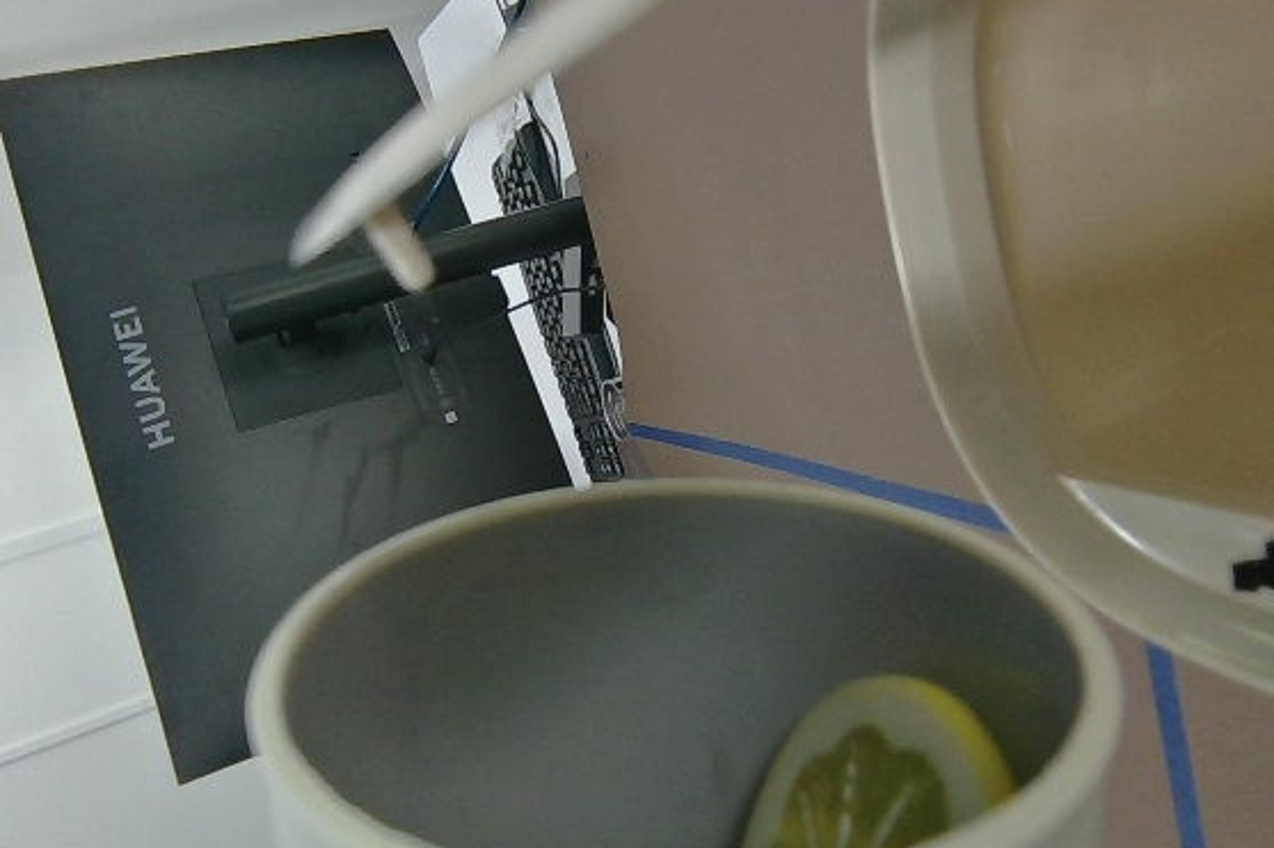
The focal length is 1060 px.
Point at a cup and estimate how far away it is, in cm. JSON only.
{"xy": [522, 714], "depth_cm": 15.1}
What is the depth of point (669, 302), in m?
0.612
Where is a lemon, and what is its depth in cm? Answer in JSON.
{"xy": [888, 764], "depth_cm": 12.5}
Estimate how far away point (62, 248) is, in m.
0.759
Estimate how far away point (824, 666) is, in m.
0.143
